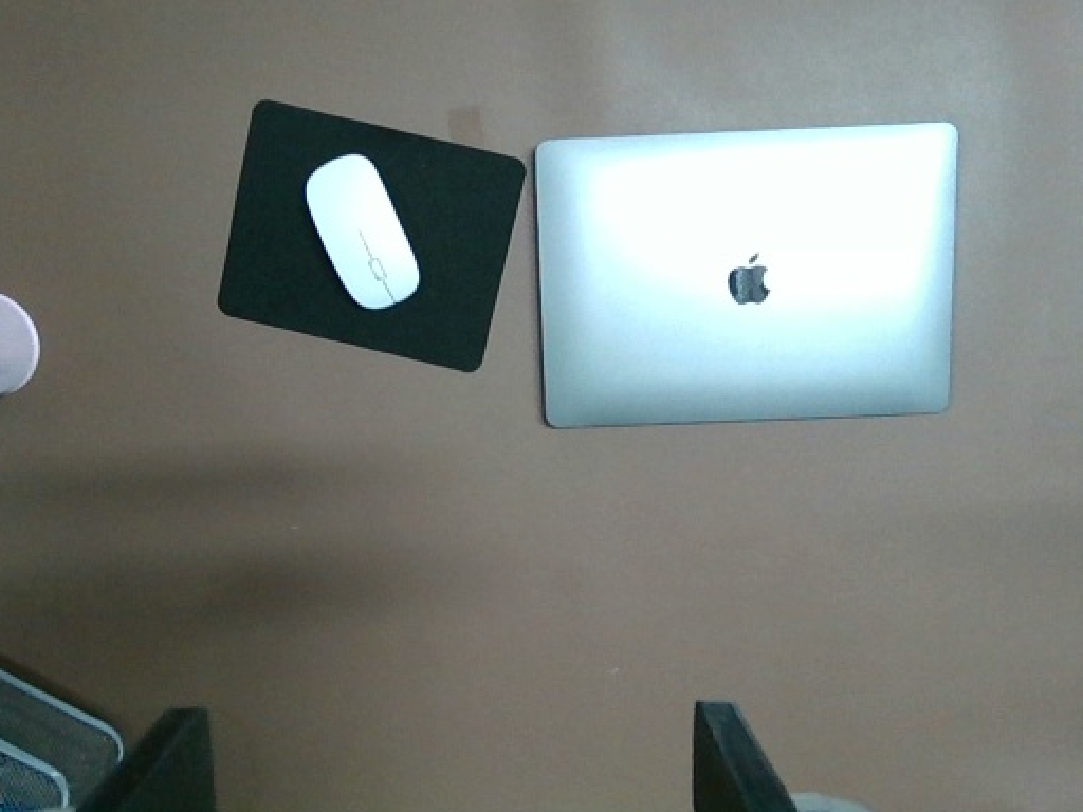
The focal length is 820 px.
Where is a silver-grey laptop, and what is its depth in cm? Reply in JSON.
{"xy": [735, 275], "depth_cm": 60.1}
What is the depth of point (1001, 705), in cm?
64.8
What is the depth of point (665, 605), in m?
0.646
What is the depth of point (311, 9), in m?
0.590
